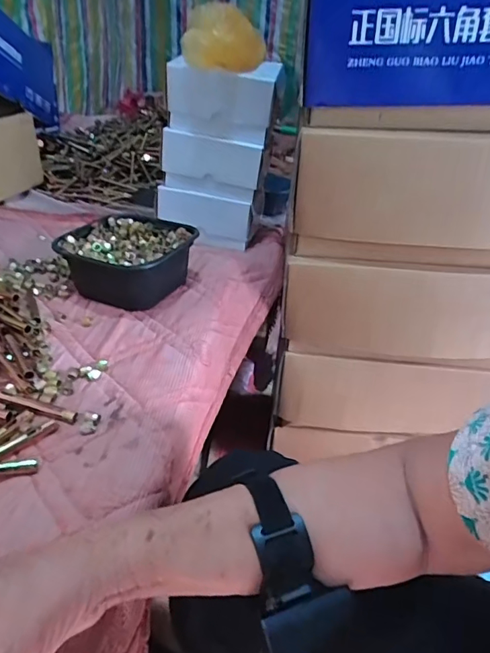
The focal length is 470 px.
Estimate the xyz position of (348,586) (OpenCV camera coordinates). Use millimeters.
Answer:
(71, 179, 319)

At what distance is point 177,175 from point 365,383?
49.0 centimetres

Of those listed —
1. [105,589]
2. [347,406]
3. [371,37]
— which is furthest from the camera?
[347,406]

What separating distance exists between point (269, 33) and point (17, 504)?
233.7 cm

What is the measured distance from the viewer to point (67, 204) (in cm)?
102.6

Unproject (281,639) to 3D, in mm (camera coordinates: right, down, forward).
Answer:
(22, 189, 280)

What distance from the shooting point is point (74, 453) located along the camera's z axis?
0.429 m

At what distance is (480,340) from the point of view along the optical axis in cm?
74.4

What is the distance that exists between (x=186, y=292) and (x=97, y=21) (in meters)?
1.753

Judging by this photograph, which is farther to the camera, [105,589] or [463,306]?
[463,306]

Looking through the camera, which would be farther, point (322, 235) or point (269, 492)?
point (322, 235)

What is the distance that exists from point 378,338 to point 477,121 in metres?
0.329

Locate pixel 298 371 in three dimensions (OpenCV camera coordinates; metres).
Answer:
(0.093, 0.080, 0.829)

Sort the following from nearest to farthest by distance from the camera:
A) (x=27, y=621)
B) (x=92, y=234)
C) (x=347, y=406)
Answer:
(x=27, y=621)
(x=92, y=234)
(x=347, y=406)

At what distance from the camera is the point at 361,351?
2.606ft

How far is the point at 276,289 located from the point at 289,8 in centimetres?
182.8

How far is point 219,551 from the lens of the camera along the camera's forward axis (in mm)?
290

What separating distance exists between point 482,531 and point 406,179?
48.5 centimetres

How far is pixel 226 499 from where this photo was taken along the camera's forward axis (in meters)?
0.314

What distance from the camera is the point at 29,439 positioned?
0.436 metres

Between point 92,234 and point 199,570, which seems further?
point 92,234

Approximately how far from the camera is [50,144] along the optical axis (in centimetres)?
117.7

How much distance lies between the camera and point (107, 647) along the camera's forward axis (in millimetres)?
313
